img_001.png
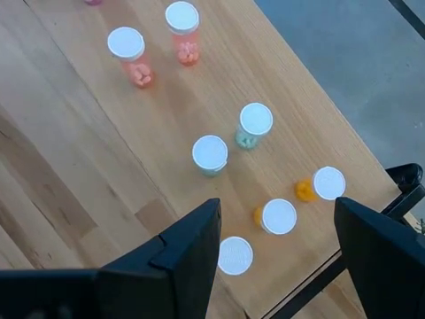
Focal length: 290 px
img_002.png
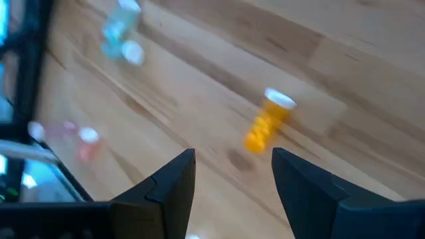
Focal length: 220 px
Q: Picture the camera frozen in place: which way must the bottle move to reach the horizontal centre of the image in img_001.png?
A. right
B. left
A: A.
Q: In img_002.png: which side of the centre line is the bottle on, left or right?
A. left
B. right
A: B.
